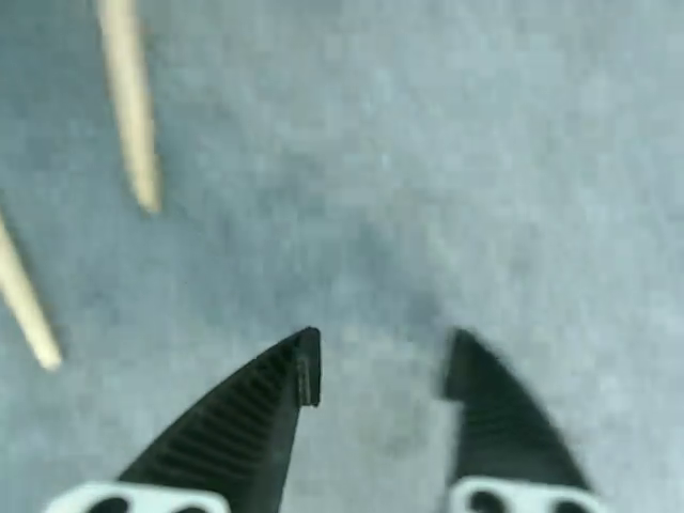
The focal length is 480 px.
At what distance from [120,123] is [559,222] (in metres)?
0.120

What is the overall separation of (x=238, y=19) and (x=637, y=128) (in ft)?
0.341

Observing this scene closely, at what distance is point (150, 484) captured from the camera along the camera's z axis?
0.255 feet

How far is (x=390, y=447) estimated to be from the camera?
15.3 cm

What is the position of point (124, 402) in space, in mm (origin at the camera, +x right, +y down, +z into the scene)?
(-73, 46, 152)

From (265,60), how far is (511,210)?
0.075 m

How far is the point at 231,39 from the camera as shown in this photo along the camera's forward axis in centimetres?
12.1

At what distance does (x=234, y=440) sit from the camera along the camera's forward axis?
0.089 meters

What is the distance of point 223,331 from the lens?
5.66 inches

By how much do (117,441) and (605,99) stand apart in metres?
0.175

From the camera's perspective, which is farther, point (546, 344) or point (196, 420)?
point (546, 344)

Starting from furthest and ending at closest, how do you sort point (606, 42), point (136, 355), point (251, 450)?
point (136, 355)
point (606, 42)
point (251, 450)

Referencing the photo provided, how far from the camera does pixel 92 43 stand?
122 mm

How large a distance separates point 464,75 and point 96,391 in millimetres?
142

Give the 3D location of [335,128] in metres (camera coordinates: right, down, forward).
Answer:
(-0.006, -0.033, 0.126)

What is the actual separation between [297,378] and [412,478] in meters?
0.069

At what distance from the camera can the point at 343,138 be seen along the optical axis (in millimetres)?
126

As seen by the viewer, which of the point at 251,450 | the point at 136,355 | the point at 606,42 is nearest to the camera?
the point at 251,450

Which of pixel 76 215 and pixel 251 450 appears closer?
pixel 251 450

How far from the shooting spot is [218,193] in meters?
0.132

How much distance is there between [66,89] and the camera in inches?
4.96

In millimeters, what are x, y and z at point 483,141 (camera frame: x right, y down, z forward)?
(32, -30, 125)
